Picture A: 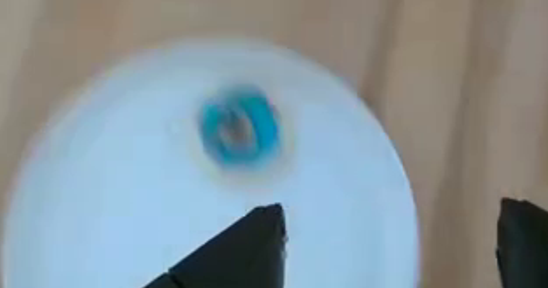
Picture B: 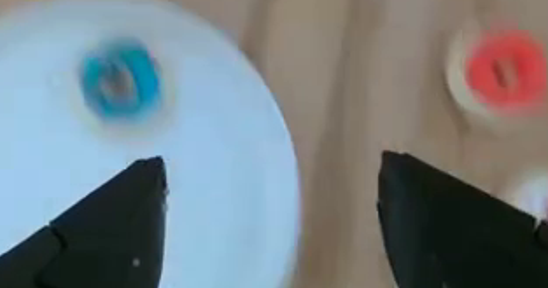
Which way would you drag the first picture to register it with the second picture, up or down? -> Up.
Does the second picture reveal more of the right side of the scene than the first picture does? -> Yes.
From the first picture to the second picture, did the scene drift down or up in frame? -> Up.
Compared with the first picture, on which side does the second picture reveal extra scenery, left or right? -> Right.
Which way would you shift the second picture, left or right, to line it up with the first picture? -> Right.
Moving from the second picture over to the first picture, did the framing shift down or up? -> Up.
